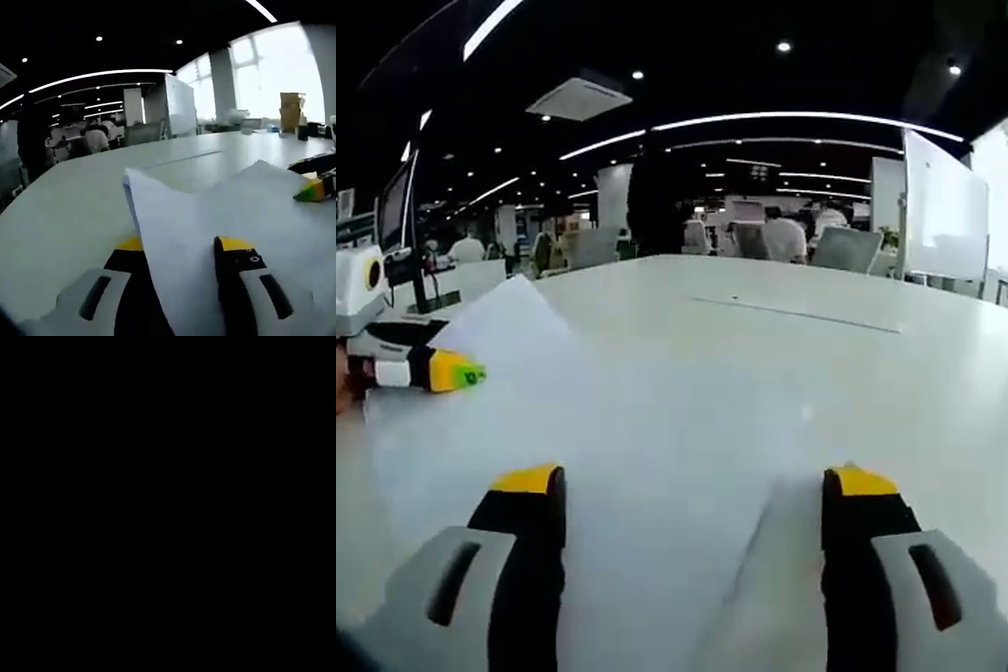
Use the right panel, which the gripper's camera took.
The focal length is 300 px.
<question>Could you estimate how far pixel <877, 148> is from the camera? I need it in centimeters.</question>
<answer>347.2 centimeters</answer>
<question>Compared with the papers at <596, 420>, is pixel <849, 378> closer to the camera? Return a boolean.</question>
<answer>False</answer>
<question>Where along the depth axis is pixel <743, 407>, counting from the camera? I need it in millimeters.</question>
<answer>176 millimeters</answer>
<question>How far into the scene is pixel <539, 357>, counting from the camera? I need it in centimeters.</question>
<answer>24.8 centimeters</answer>
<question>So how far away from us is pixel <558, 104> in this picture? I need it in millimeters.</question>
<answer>2380 millimeters</answer>
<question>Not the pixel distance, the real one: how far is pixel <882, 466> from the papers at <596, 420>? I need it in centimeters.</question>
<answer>16.3 centimeters</answer>
